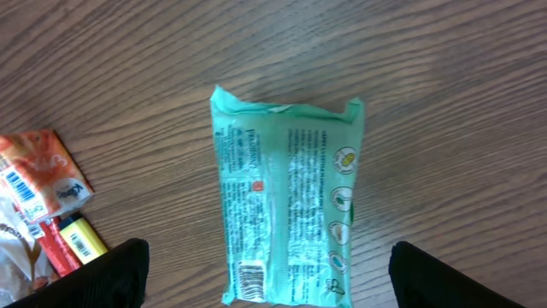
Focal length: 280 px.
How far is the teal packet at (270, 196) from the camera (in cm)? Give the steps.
Real size ~ 6.4 cm
Endpoints: (220, 195), (350, 199)
Size in pixels = sqrt((350 - 220)**2 + (199 - 195)**2) = 130 px
Distance = focal length * real size / size in pixels = 280 * 6.4 / 130 = 13.8 cm
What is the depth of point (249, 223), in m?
0.146
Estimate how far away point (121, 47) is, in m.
0.240
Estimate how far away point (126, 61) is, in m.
0.242
